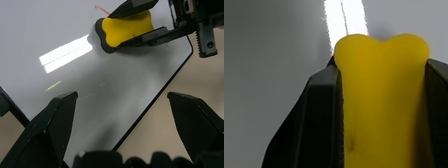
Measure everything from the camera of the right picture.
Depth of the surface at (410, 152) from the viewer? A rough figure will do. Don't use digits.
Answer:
Nine centimetres.
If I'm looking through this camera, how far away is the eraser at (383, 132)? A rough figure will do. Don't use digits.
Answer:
Nine centimetres.
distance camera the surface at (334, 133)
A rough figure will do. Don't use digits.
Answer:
Seven centimetres.
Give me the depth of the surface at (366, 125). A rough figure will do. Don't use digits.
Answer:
Nine centimetres.
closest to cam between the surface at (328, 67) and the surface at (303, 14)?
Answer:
The surface at (328, 67).
